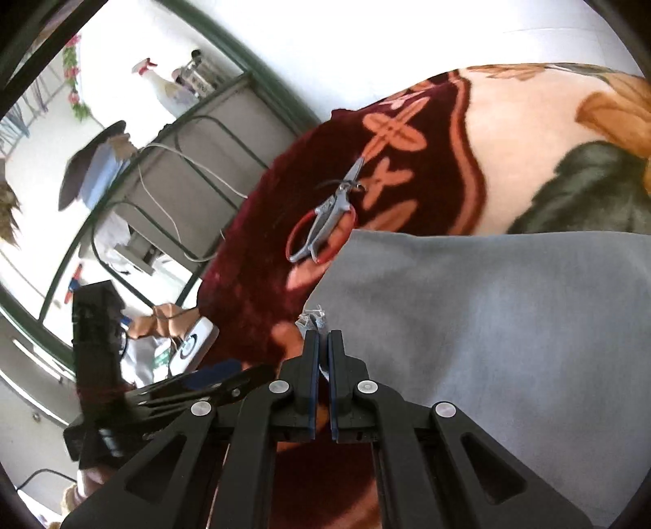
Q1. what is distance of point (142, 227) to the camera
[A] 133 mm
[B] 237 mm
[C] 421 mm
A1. [C]

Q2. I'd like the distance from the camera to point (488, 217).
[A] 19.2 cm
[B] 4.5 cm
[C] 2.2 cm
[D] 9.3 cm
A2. [A]

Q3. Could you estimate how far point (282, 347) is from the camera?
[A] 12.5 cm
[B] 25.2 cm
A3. [B]

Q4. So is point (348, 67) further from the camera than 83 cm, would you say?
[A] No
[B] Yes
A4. [A]

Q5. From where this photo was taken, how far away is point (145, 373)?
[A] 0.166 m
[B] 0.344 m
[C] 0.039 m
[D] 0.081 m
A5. [B]

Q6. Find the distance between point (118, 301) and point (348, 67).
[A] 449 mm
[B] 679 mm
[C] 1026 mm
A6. [B]

